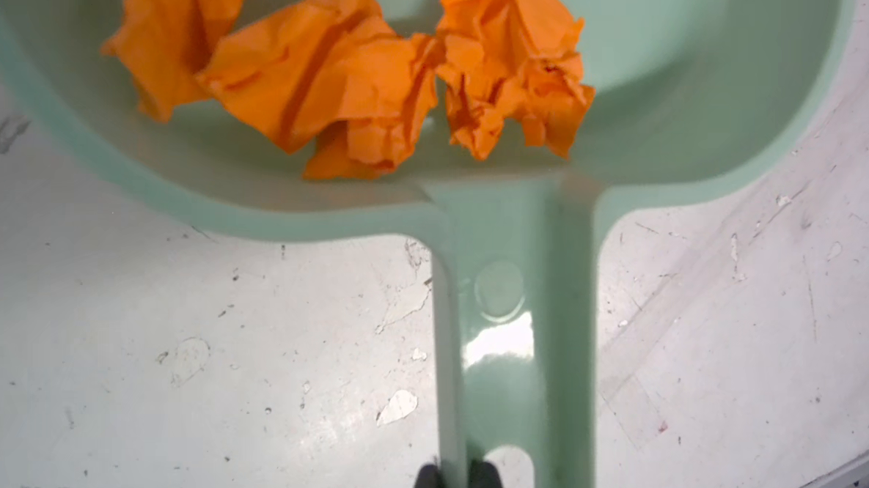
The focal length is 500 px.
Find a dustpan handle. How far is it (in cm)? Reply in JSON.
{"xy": [514, 255], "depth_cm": 8.6}
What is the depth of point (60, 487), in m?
0.19
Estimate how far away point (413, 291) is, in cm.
20.8
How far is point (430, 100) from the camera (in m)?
0.09
